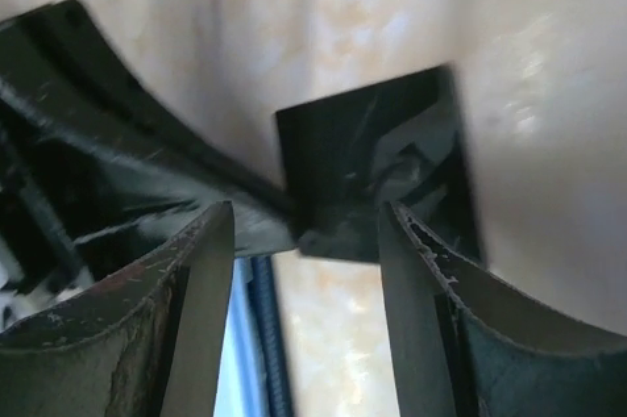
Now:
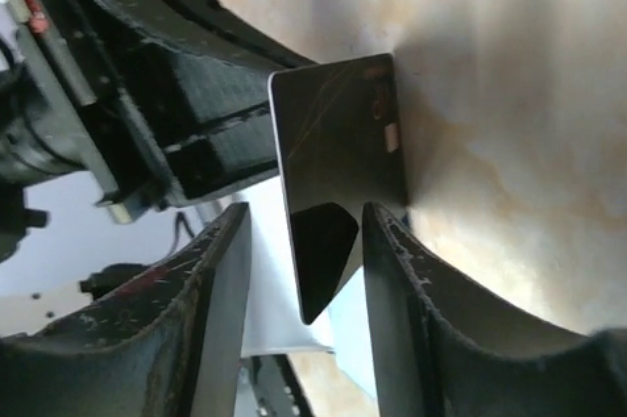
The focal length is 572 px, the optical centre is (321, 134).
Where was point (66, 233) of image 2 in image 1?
out of view
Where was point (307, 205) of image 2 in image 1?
moved
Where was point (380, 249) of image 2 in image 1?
on the gripper
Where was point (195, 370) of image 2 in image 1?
on the gripper
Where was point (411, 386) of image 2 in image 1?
on the gripper
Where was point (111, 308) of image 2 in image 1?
on the gripper
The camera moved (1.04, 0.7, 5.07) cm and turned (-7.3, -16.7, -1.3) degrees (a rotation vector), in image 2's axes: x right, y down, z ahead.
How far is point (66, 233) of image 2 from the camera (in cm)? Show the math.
In image 1: out of view, so can't triangulate
Depth by eye ≈ 83.5 cm
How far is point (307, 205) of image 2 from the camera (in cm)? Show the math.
In image 1: it moved, so can't triangulate
Depth by eye ≈ 14.2 cm
